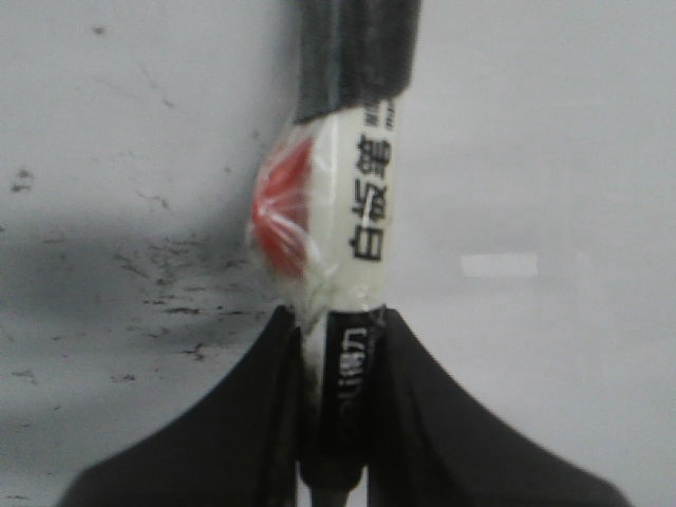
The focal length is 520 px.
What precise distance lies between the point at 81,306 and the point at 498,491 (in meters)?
0.119

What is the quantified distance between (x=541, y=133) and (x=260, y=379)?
0.272 ft

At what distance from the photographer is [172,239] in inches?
5.08

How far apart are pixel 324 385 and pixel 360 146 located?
47 mm

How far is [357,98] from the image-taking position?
0.095 metres

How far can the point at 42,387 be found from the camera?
156 mm

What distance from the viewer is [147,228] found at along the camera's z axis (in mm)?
127

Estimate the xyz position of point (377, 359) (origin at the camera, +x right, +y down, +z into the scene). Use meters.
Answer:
(0.008, 0.026, 0.103)

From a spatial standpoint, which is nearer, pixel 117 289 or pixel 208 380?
pixel 117 289

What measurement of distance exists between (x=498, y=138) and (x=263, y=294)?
72mm

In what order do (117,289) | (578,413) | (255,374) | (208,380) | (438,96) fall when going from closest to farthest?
(255,374)
(438,96)
(117,289)
(208,380)
(578,413)

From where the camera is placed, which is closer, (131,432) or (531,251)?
(531,251)

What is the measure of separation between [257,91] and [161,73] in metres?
0.020

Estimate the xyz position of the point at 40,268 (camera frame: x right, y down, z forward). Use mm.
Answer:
(-75, 10, 132)

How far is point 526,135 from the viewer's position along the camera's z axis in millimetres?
120

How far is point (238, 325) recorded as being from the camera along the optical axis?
0.147 meters

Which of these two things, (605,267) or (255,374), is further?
(605,267)

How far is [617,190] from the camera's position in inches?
5.11

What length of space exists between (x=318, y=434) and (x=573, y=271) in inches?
3.33

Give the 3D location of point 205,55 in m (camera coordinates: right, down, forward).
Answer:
(-0.027, -0.035, 0.105)

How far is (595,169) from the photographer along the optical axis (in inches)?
4.96

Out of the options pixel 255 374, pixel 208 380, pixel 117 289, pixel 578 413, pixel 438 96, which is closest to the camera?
pixel 255 374

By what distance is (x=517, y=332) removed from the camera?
6.12 inches
